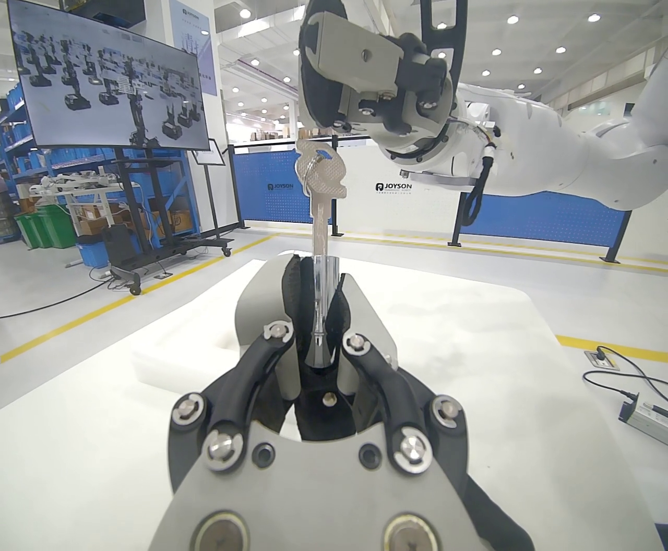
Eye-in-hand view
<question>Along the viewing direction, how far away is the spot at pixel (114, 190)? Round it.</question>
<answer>2.1 metres</answer>
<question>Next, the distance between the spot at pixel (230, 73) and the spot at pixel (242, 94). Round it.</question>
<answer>0.4 metres</answer>
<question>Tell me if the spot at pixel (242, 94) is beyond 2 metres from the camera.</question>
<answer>yep</answer>
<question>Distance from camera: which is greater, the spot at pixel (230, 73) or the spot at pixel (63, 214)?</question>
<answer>the spot at pixel (230, 73)</answer>
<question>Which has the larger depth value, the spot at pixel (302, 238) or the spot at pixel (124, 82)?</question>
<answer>the spot at pixel (302, 238)</answer>
